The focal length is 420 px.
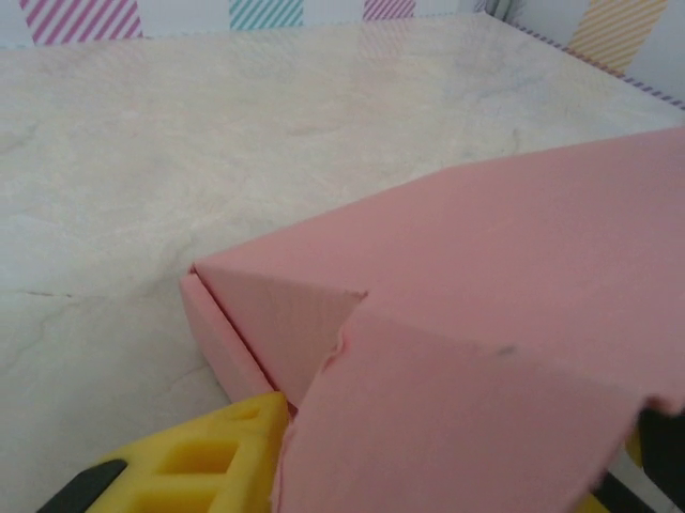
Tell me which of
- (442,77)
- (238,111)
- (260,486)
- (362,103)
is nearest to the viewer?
(260,486)

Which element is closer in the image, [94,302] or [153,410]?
[153,410]

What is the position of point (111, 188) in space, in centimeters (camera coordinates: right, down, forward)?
(-12.3, -3.8, 22.8)

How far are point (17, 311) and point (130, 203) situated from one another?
2.99 inches

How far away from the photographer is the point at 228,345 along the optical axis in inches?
4.84

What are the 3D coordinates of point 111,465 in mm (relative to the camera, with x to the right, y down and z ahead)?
(-34, 31, 62)

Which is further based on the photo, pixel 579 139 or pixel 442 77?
pixel 442 77

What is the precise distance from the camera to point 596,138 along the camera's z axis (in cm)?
36.6

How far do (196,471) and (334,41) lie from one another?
1.442 feet

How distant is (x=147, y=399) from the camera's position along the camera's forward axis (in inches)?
6.06

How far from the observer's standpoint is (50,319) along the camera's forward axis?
0.558ft

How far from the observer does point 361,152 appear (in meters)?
0.29

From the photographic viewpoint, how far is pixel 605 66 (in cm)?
55.6

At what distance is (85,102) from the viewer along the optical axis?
28.3cm

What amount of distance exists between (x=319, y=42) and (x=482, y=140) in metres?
0.20

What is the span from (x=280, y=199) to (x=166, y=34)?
0.884 feet

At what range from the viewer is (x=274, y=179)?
0.26 m

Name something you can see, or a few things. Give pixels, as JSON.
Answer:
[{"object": "large pink panel", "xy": [482, 353]}]
